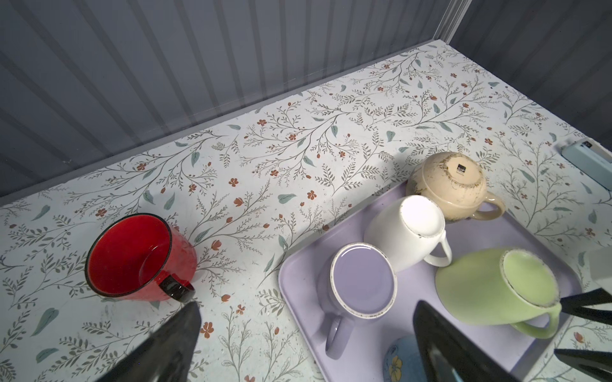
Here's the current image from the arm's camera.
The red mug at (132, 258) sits 11.5 inches from the camera.
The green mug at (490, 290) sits 9.3 inches from the camera.
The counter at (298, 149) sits 16.9 inches from the camera.
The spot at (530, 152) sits 17.5 inches from the camera.
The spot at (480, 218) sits 13.6 inches from the camera.
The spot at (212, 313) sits 11.4 inches from the camera.
